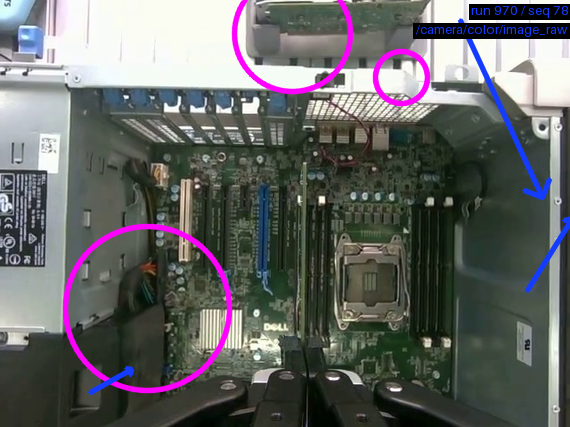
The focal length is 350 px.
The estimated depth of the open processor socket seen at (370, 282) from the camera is 37.6cm.
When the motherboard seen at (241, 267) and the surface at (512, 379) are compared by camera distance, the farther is the motherboard seen at (241, 267).
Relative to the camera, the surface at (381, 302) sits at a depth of 37.5cm.
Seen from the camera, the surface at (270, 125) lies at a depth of 29.4cm.
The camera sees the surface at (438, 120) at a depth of 32.0cm.
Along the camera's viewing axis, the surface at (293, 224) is 37.9cm out.
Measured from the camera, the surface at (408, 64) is 40.5cm away.
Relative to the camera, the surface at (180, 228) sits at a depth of 36.2cm.
